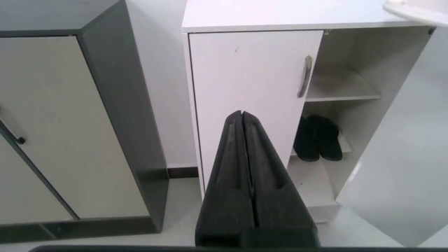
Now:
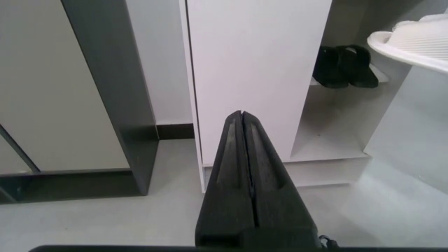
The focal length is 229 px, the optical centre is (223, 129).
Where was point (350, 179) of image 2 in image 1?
[328, 219]
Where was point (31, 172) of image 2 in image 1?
[73, 219]
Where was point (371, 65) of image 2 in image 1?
[340, 136]
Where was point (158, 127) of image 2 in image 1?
[169, 169]
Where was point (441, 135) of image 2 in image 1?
[388, 198]
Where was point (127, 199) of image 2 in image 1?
[146, 235]
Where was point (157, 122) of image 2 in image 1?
[167, 166]
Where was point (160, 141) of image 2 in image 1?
[170, 180]
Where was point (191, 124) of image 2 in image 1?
[196, 165]
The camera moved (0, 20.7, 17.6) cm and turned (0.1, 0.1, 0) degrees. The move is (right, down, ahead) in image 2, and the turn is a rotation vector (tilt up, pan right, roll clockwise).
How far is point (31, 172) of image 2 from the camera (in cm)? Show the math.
In image 1: (73, 219)
Lens distortion: small
With the camera's turn undone = (73, 219) rotated by (-0.1, -0.1, 0) degrees = (72, 220)
Parallax in y = 220 - 172 = 48 px
Pixels from centre = 220 - 129 = 91 px
Depth = (focal length · move down - pixels from centre · move ahead) / parallax = (229 · 20.7 - 91 · 17.6) / 48 = (4740.3 - 1601.6) / 48 = 3138.7 / 48 = 65.4 cm
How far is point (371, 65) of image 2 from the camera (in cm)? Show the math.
In image 1: (340, 136)
Lens distortion: small
With the camera's turn undone = (340, 136) rotated by (-0.1, -0.1, 0) degrees = (340, 136)
Parallax in y = 136 - 65 = 71 px
Pixels from centre = 136 - 129 = 7 px
Depth = (focal length · move down - pixels from centre · move ahead) / parallax = (229 · 20.7 - 7 · 17.6) / 71 = (4740.3 - 123.2) / 71 = 4617.1 / 71 = 65.0 cm
